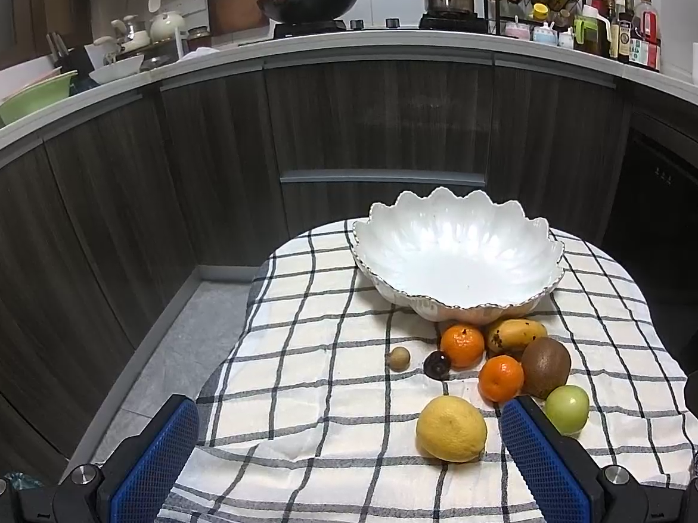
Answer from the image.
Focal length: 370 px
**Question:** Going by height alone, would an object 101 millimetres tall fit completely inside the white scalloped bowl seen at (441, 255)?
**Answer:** No.

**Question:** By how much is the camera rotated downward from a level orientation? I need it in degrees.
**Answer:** 33

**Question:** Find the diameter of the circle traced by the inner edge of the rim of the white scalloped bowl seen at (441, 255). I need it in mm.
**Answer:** 271

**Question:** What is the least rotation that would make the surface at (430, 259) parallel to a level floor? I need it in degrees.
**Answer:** 2

